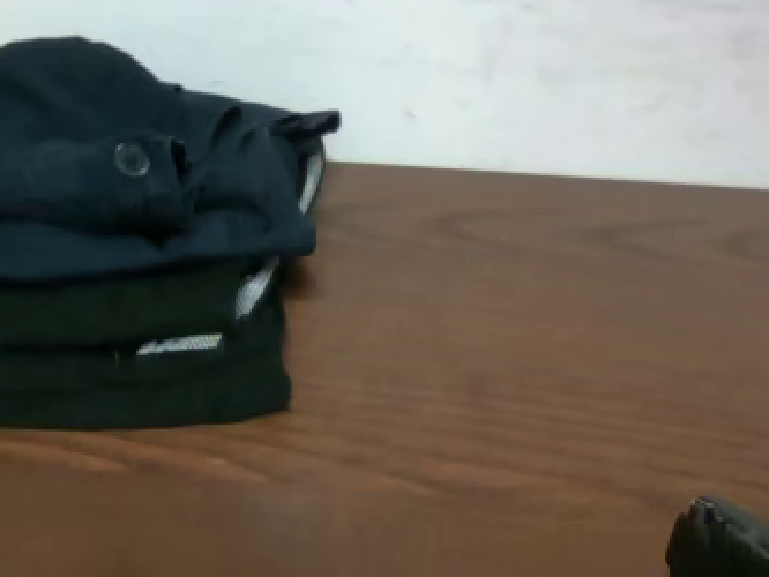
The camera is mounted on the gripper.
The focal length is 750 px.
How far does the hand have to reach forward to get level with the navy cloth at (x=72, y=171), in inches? 10.9 inches
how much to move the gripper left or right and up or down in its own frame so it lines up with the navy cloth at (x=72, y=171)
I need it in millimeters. Left by 121 millimeters; down by 42 millimeters
